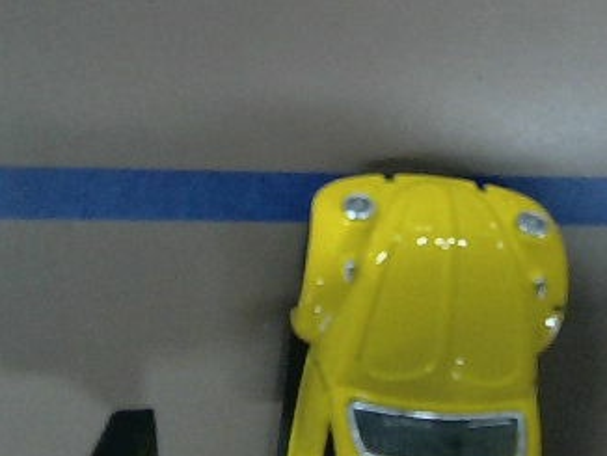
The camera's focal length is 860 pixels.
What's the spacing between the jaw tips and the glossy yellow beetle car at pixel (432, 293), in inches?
That's about 1.3 inches.
